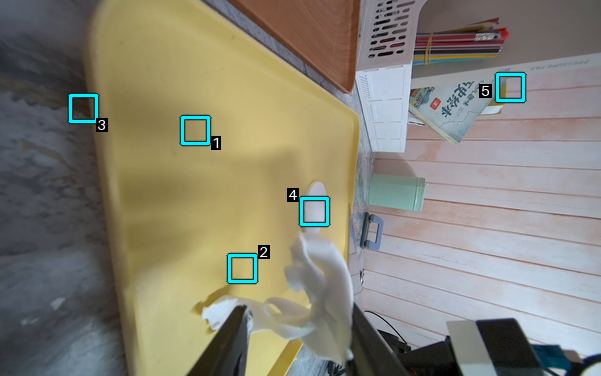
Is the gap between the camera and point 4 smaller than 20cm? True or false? False
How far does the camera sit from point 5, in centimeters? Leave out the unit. 61.3
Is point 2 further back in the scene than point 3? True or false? True
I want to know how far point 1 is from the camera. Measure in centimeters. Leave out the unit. 10.8
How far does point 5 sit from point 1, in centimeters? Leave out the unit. 88.3
